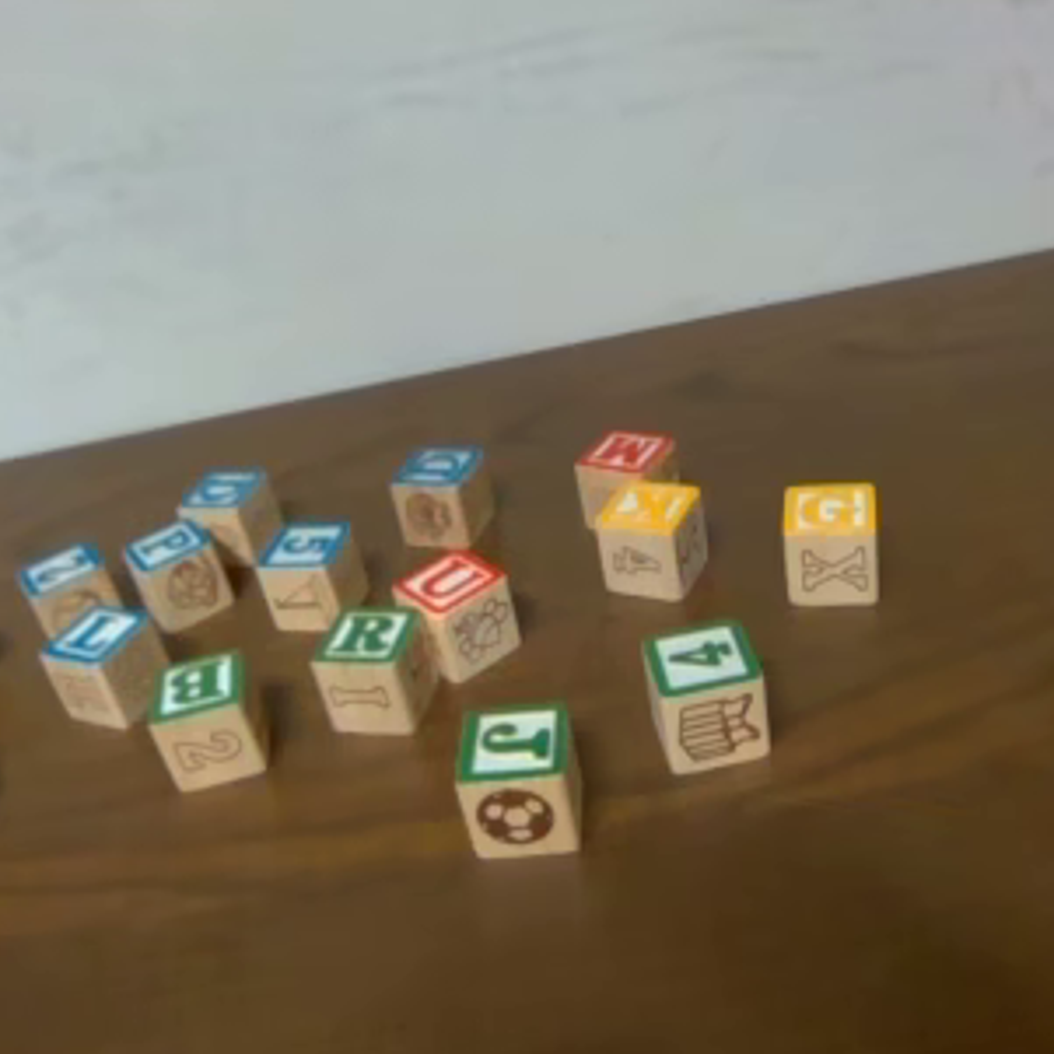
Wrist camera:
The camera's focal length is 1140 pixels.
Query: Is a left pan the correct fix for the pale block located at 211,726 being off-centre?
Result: Yes
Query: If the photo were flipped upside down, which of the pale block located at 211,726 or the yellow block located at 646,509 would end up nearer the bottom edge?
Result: The yellow block
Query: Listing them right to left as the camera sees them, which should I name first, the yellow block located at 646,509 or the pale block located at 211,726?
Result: The yellow block
